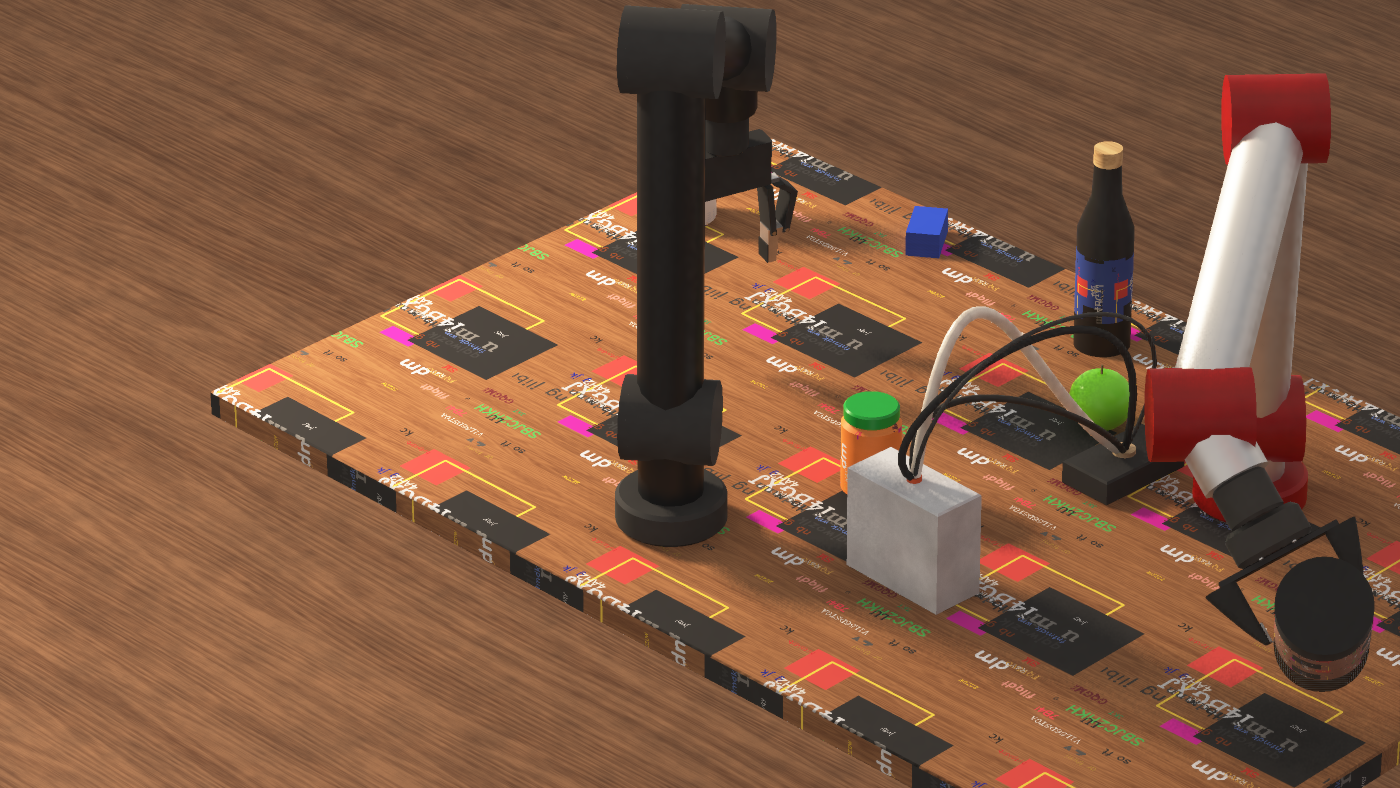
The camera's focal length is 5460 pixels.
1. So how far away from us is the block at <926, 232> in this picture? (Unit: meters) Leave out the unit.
5.90
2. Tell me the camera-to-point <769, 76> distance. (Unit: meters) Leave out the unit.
5.55
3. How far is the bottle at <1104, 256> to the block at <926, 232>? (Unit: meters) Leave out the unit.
0.30
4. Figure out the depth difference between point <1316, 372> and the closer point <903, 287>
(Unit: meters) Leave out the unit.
1.48
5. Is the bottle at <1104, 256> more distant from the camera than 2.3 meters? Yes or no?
Yes.
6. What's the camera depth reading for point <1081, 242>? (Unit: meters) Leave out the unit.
5.67
